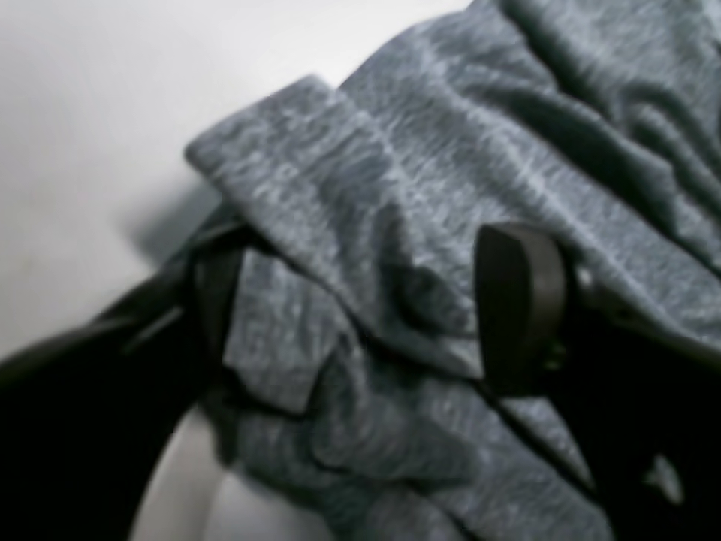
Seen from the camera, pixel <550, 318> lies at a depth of 7.7 cm.
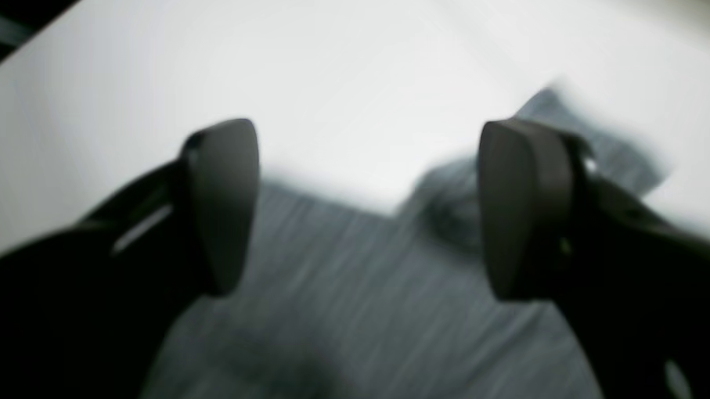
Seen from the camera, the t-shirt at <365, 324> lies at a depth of 21.9 cm.
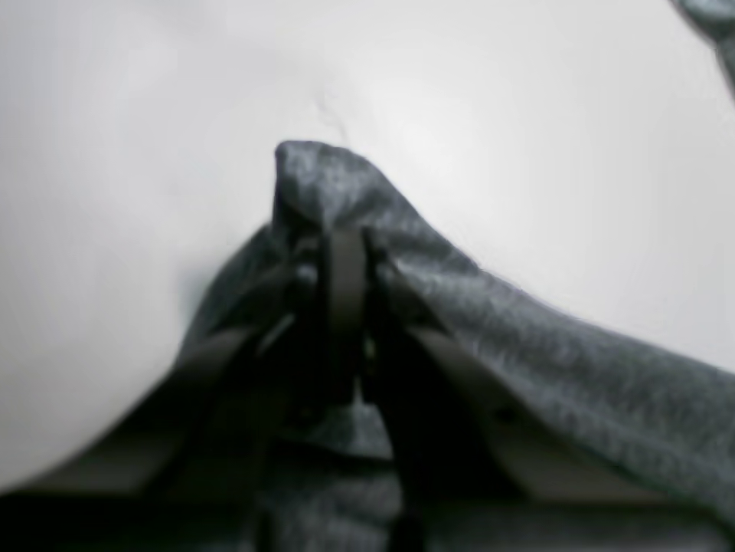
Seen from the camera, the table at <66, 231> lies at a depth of 16.1 cm.
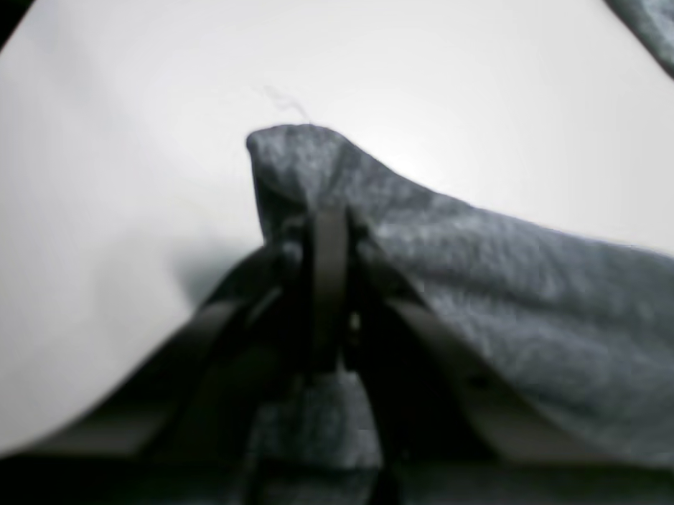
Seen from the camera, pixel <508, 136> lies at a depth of 23.4 cm.
